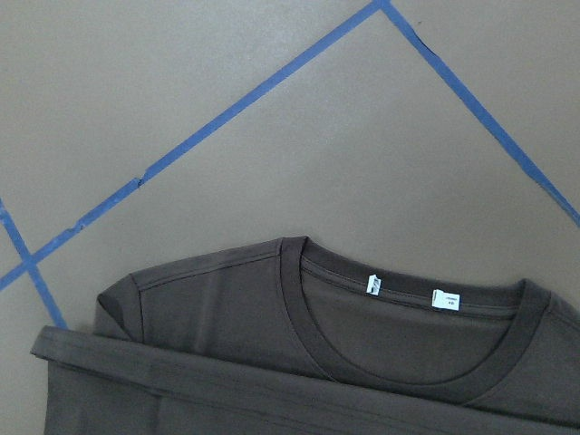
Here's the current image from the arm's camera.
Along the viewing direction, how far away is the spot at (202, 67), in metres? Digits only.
0.39
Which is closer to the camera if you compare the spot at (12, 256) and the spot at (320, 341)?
spot at (320, 341)
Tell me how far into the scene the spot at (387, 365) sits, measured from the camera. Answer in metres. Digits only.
0.32
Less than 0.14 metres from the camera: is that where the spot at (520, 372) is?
no
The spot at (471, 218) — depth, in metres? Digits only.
0.33
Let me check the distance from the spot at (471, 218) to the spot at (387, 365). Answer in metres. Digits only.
0.13
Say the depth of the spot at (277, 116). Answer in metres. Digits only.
0.37
